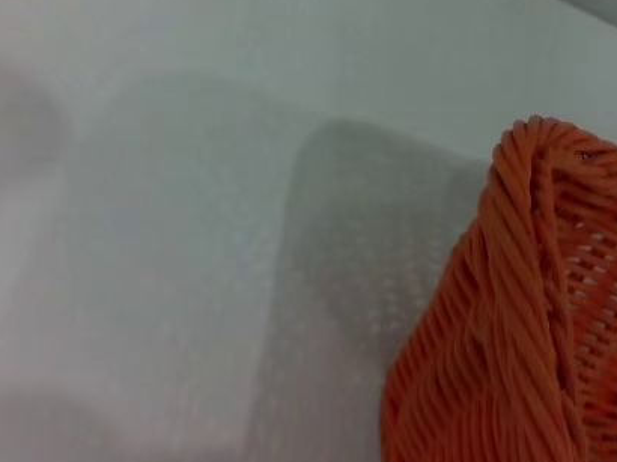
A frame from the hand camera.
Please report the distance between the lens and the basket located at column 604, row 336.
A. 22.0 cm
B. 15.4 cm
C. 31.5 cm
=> C
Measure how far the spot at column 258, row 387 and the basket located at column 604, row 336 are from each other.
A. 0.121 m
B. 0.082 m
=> A
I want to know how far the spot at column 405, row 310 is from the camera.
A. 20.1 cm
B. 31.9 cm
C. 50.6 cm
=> B
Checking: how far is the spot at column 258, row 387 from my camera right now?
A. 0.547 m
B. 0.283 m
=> B
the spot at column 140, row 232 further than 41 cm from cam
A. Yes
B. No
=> B
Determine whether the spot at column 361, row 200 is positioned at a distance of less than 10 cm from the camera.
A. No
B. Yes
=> A
